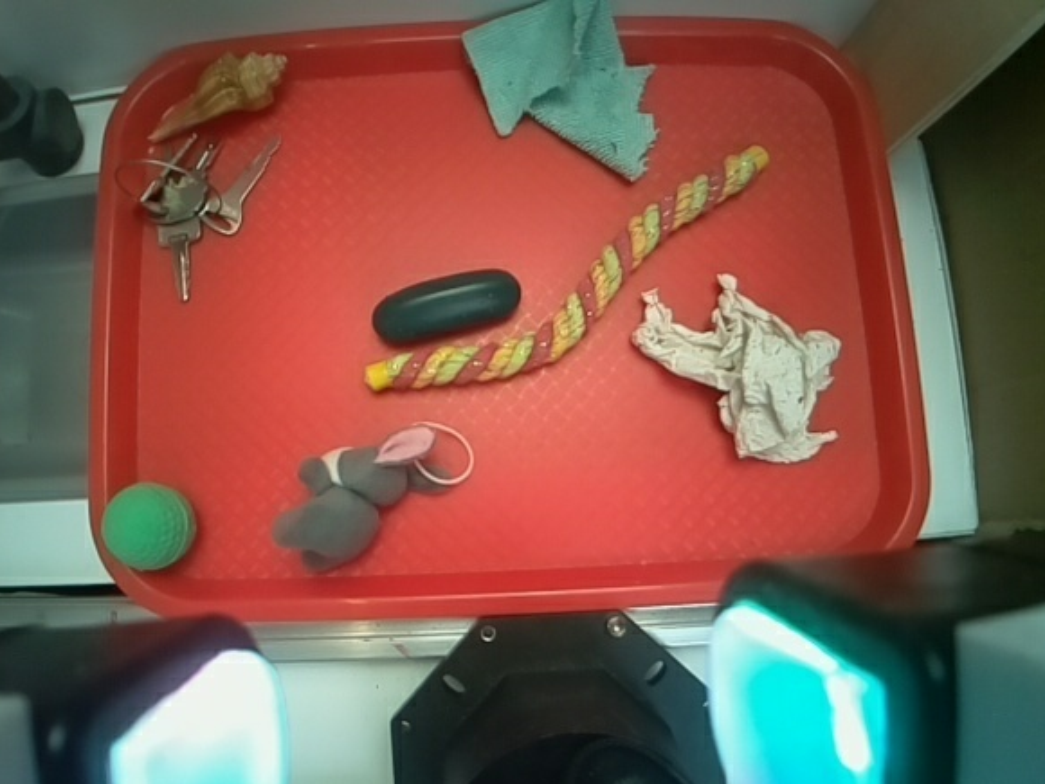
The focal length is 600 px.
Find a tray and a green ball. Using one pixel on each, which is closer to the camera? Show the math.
Tray: at (498, 568), depth ≈ 28.9 cm
Green ball: at (146, 523), depth ≈ 25.9 cm
Comparison: 25.9 < 28.9
Answer: green ball
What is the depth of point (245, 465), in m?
0.293
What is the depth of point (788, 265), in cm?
30.1
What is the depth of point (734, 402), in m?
0.280
